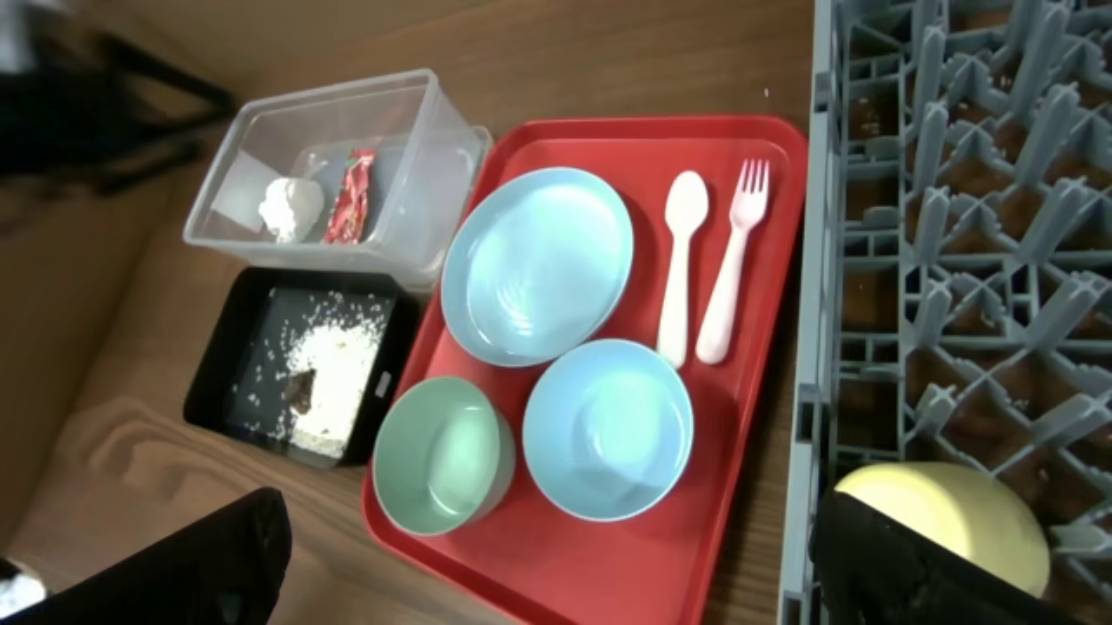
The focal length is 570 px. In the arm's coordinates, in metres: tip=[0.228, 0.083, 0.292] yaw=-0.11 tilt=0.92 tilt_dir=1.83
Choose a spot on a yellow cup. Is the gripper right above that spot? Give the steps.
Yellow cup: at (947, 519)
Spot straight below the gripper: (762, 545)
Offset right in the picture ≈ 0.084 m
Offset up in the picture ≈ 0.007 m
Picture right, in the arm's axes = (cos(yaw), sin(yaw)) = (cos(-0.11), sin(-0.11)) = (0.994, -0.110)
Picture up, in the arm's axes = (-sin(yaw), cos(yaw)) = (0.110, 0.994)
Move = offset right × picture right + offset up × picture up = 0.084 × (0.994, -0.110) + 0.007 × (0.110, 0.994) = (0.084, -0.002) m
New position = tip + move = (0.228, 0.083) + (0.084, -0.002) = (0.312, 0.081) m
Distance to move = √(0.084² + (-0.002)²) = 0.084 m
Lined up (within 0.02 m)? 0.084 ≥ 0.02, so no
